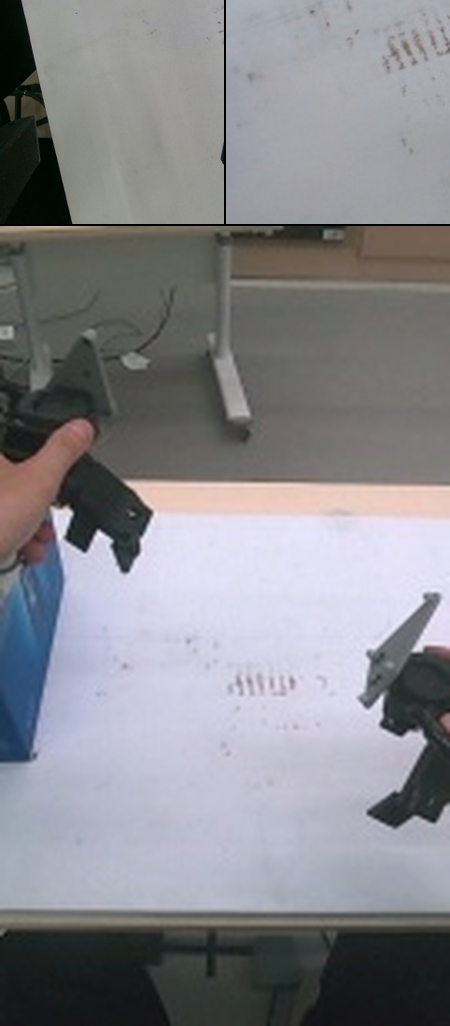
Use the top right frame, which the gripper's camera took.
**Question:** Estimate how far from the lens point (358,4) is. Answer in millimetres. Roughly is fine.
**Answer:** It's roughly 341 mm from the lens.

**Question:** Estimate depth: point (358,106). Answer in millimetres. Roughly is fine.
**Answer:** Estimated at 339 mm.

**Question:** What depth would a depth sensor at the camera report for the white sheet at (339,146)? Answer in millimetres. Roughly is fine.
**Answer:** 334 mm or so.

**Question:** What depth does the camera see point (410,169) at? Answer in millimetres. Roughly is fine.
**Answer:** The depth is 347 mm.

**Question:** How far does the camera sit from point (448,132)? Answer in millimetres. Roughly is fine.
**Answer:** Depth: 356 mm.

**Question:** What distance is there between point (448,132) and the white sheet at (339,146)? Answer in millimetres. Roughly is fine.
**Answer:** My estimate is 96 mm.

**Question:** Estimate the real-world distance between point (379,77) and point (358,106). Answer in millimetres. Roughly is fine.
**Answer:** I get 31 mm.

**Question:** What's the depth of point (280,115) in this frame? Answer in millimetres. Roughly is fine.
**Answer:** It's 324 mm away.

